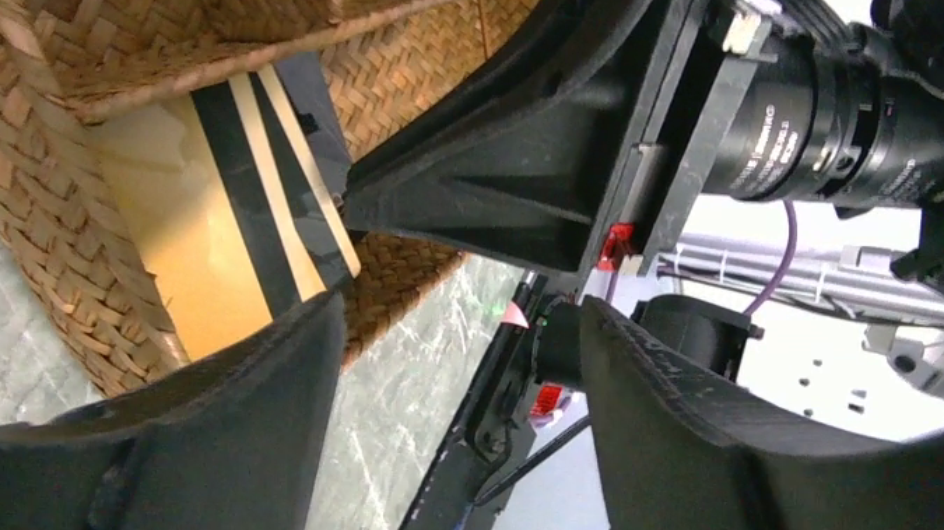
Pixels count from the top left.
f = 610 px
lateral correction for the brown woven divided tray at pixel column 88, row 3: left
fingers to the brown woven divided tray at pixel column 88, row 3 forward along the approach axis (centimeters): 7.8
